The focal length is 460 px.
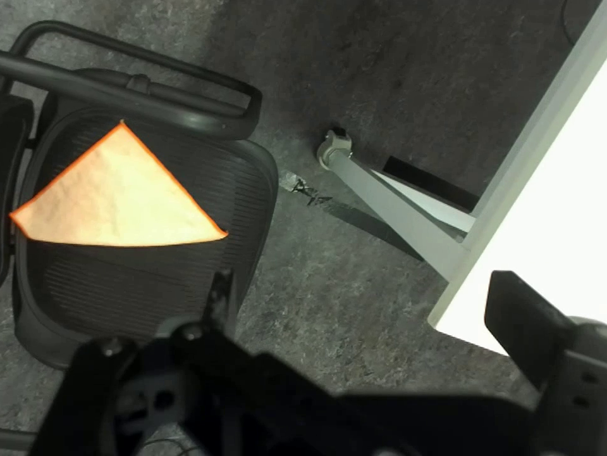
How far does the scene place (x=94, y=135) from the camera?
0.763 metres

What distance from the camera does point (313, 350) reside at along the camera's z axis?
1.505 m

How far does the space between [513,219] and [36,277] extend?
79.4 centimetres

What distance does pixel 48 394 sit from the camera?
4.554 ft

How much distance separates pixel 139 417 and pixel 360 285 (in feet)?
4.497

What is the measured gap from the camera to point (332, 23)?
1.190 meters

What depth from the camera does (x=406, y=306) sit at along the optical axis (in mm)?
1516

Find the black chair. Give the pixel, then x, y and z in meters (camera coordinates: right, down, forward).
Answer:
[50,266], at (-0.468, 0.071, 0.826)

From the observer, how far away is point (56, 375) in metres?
1.370

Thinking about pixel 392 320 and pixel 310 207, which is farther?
pixel 392 320

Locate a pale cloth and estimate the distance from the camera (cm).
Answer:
(120, 196), 77.7 cm

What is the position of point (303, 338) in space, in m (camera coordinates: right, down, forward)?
(-0.001, 0.353, 1.484)

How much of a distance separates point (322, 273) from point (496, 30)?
2.675ft

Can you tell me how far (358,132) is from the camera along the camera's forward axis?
129.5cm

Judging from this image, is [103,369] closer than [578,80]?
Yes

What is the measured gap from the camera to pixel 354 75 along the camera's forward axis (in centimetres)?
124.2

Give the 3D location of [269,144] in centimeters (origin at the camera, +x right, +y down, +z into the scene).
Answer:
(-9.3, -22.7, 126.1)

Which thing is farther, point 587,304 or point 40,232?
point 40,232

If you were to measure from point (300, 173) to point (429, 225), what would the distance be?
65.4 centimetres

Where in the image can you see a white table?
(587, 209)
